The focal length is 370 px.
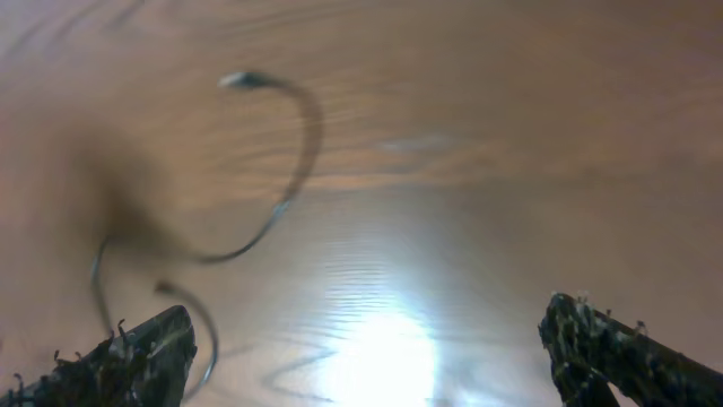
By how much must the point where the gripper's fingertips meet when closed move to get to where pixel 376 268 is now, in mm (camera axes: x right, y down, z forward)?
(21, 38, 307)

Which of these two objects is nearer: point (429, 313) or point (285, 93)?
point (429, 313)

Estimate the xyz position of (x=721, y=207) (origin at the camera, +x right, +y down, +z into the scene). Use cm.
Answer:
(31.0, 0.5, 31.0)

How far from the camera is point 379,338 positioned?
15.98 inches

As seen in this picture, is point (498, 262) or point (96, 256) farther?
point (96, 256)

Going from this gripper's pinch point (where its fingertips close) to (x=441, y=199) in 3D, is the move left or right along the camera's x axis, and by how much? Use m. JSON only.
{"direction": "right", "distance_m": 0.086}

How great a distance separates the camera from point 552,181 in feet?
1.14

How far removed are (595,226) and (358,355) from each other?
0.28 meters

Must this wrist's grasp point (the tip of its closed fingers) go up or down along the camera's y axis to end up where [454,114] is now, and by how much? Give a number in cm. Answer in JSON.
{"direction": "up", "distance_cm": 12.2}

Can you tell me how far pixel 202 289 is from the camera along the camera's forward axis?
471 mm

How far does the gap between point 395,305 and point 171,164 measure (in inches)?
13.17

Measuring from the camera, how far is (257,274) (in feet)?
1.46

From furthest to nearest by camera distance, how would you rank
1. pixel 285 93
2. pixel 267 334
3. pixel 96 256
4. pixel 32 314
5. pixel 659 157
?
pixel 32 314 → pixel 96 256 → pixel 267 334 → pixel 285 93 → pixel 659 157

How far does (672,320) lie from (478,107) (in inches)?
10.22

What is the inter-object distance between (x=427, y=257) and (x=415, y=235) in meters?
0.03

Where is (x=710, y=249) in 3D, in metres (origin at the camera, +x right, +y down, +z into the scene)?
(0.304, 0.041, 0.314)

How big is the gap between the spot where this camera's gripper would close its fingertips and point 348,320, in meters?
0.34

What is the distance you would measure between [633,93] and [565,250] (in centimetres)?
15.2

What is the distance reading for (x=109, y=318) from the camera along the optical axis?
1.712ft

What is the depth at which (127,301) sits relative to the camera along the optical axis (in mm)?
510

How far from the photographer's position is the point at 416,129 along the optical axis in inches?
14.95

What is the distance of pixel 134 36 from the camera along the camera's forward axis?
1.564 ft

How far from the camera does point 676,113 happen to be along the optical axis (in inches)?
12.39

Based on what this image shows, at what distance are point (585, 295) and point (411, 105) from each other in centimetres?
24.9

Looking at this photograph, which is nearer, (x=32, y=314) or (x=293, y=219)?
(x=293, y=219)

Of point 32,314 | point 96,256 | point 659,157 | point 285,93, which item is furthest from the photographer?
point 32,314

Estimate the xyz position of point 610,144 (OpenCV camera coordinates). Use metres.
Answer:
(0.230, -0.052, 0.330)
